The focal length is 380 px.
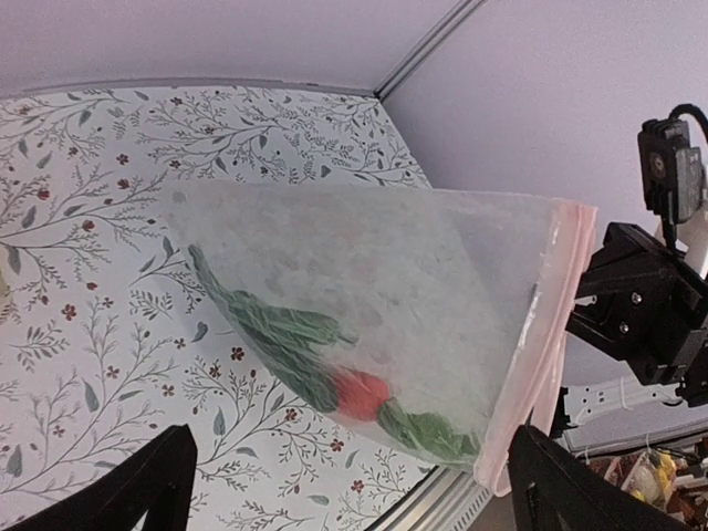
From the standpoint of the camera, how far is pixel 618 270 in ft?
0.572

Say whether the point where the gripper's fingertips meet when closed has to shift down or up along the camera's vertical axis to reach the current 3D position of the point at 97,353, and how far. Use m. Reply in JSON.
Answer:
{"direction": "down", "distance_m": 0.044}

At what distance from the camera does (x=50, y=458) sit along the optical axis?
0.809 ft

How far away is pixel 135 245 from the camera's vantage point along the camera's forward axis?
1.287ft

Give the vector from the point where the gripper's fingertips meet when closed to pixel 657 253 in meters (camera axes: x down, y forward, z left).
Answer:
(-0.056, 0.080, -0.183)

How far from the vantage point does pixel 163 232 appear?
42.0 centimetres

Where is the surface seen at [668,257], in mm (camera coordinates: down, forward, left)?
(-2, 173, -194)

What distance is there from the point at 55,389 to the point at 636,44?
38.64 inches

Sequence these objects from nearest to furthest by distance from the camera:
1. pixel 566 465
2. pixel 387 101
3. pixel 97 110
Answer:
pixel 566 465 → pixel 97 110 → pixel 387 101

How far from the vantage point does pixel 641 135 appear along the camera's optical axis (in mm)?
156

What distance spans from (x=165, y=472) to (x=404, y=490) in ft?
1.570

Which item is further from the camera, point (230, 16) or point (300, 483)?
point (230, 16)

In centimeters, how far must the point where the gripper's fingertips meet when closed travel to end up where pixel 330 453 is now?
37.9

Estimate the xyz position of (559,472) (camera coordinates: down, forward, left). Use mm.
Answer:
(47, 66, -47)

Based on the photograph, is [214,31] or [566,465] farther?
[214,31]

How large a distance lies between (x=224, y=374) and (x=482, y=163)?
0.661 metres

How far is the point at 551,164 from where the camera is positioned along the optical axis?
25.88 inches

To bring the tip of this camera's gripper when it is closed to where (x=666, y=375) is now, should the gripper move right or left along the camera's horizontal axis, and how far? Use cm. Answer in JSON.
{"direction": "right", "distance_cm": 18.5}

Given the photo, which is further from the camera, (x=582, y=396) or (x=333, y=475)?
(x=582, y=396)

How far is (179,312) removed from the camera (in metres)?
0.395

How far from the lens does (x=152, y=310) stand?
37.5 cm

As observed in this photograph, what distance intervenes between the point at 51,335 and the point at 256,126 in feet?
1.438

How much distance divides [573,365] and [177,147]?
878mm

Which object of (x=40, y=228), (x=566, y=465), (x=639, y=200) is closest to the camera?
(x=566, y=465)

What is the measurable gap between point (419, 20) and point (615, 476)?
3.639 ft

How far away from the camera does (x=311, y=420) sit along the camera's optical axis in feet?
1.411

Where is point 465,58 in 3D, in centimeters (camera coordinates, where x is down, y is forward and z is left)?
(-44.8, 72.5, -25.3)
